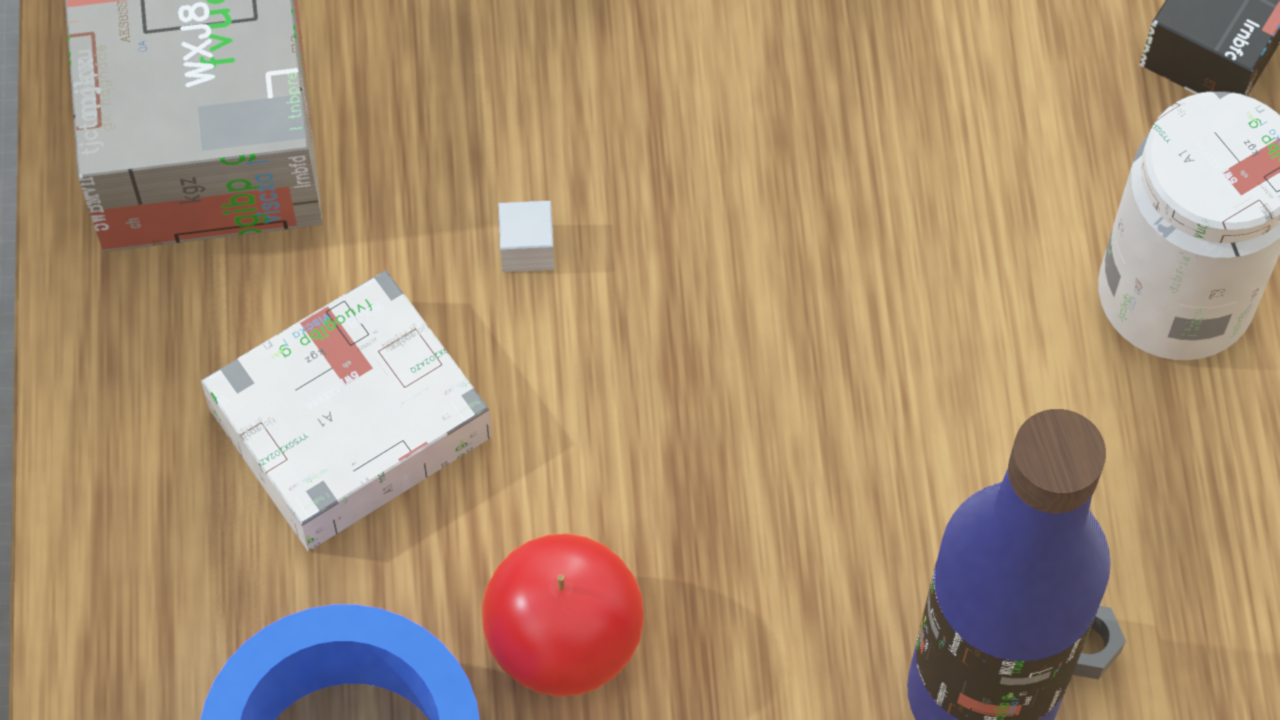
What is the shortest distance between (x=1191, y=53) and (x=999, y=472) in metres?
0.204

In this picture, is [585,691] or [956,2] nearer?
[585,691]

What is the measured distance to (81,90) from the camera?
1223mm

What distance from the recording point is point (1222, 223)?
1.141 m

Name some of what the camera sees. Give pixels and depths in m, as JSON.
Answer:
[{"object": "bottle", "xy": [1016, 582], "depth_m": 1.026}, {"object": "jar", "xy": [1196, 228], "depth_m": 1.147}]

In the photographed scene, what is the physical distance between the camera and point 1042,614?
3.400 feet

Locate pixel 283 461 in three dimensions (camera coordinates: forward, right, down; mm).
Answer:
(1191, -141, 40)

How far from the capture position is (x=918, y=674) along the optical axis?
1.146m

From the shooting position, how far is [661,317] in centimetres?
125.3

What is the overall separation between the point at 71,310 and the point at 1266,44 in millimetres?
515

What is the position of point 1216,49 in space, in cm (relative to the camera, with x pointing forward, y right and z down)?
(126.8, 24.3, -13.1)

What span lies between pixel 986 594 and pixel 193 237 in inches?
15.92

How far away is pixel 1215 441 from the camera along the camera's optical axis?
1.229m

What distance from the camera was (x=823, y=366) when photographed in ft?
4.080

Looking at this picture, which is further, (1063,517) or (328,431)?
(328,431)

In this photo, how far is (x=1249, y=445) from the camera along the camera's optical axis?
4.031 ft

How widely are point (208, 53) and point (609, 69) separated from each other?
0.180 m

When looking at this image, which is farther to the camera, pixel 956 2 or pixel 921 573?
pixel 956 2
